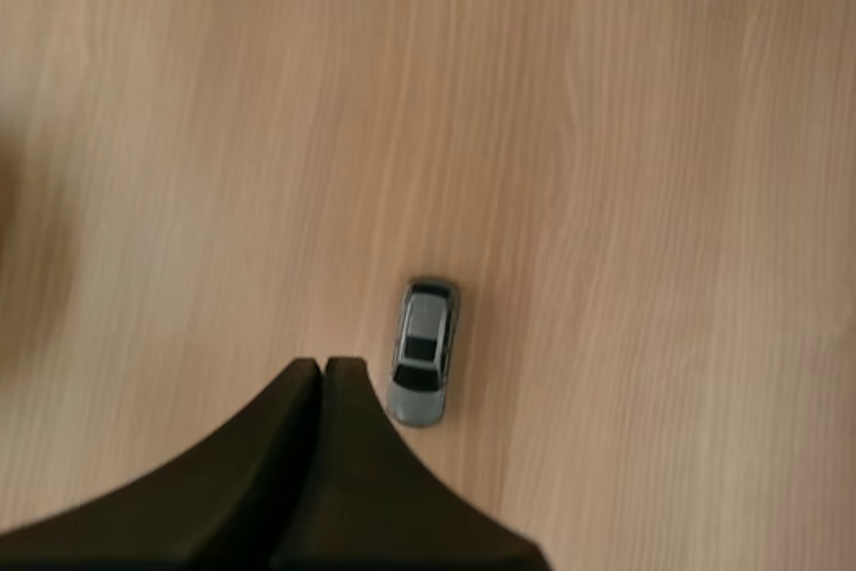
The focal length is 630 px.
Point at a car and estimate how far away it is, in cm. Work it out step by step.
Position in the image: (416, 390)
Edges: (412, 424), (433, 279)
Span in pixels = sqrt((433 - 412)^2 + (424 - 279)^2) = 147 px
Actual span: about 6.6 cm
Depth = focal length * actual span / span in pixels = 630 * 6.6 / 147 = 28.3 cm
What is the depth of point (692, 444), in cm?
28.6
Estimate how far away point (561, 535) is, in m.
0.286
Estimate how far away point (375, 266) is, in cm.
30.6
